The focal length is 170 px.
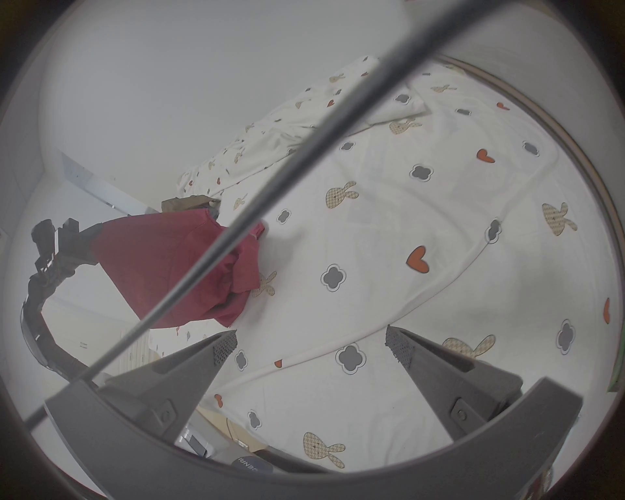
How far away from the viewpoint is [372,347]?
217 millimetres

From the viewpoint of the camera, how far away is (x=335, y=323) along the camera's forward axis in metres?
0.261

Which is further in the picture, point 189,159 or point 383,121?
point 189,159

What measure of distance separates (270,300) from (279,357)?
0.394 feet

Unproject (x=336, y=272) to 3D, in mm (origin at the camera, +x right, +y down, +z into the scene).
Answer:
(44, 39, 298)

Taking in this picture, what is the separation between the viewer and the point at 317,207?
1.262 ft

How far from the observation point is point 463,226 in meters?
0.205

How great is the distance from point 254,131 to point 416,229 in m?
1.010

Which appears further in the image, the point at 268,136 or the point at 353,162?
the point at 268,136

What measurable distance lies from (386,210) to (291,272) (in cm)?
22.4

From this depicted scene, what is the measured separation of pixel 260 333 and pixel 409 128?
60.0cm

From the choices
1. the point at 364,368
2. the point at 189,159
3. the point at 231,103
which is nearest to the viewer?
the point at 364,368

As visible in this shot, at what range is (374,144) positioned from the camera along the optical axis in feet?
1.215

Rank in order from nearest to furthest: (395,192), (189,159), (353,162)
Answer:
(395,192), (353,162), (189,159)

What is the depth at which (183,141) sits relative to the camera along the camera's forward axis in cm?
95.2

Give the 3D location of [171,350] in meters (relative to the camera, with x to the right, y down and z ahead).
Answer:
(-0.635, 0.448, 0.549)

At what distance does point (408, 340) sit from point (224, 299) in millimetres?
357

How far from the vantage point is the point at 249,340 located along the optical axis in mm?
340

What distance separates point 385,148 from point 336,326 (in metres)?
0.402

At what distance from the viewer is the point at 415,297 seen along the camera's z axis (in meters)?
0.211

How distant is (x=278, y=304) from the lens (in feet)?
1.108

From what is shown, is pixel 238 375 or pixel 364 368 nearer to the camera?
pixel 364 368

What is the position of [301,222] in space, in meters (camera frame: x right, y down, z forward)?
(-0.025, -0.067, 0.396)
